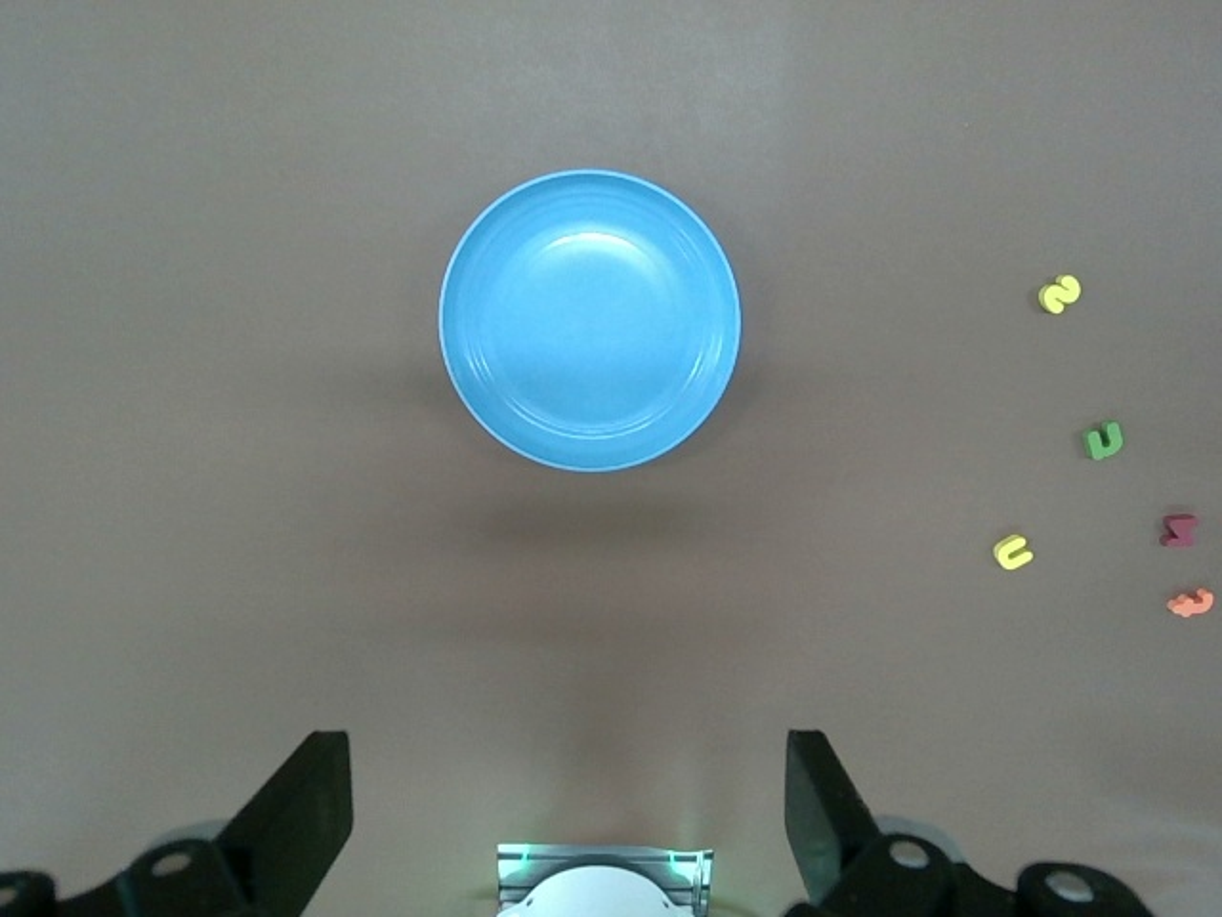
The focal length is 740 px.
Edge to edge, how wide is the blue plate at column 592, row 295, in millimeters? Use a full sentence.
For the blue plate at column 592, row 295, the width is 197 millimeters.
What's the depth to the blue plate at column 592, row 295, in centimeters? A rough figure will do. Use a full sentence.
The distance between the lens and the blue plate at column 592, row 295 is 50 centimeters.
